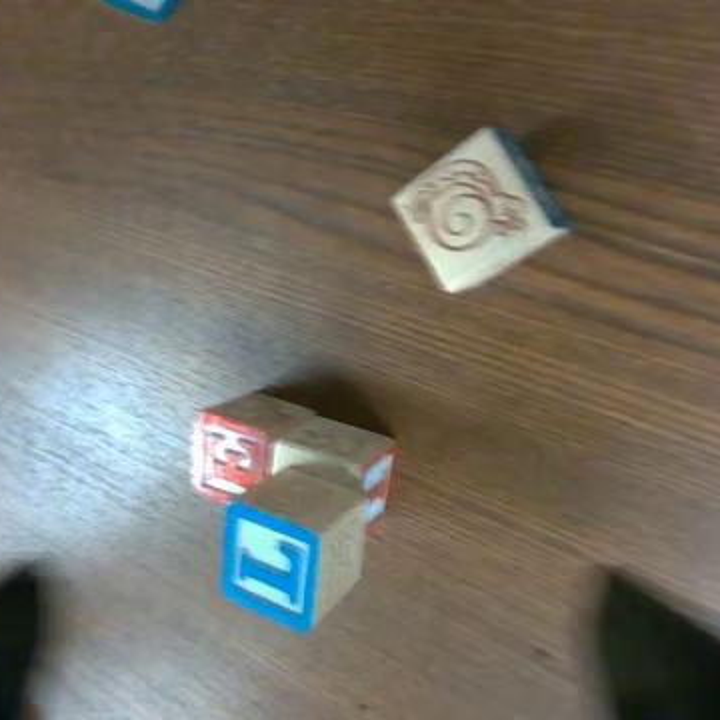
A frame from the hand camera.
Q1. By how much, and which way, is the blue-framed block at (271, 547) off to the side of the gripper (metres)? Format: JSON Count right as positive.
A1. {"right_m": -0.013}

Q2. Still short of the blue-framed block at (271, 547) after the jaws advance 0.03 m straight ahead? Format: JSON
A2. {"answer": true}

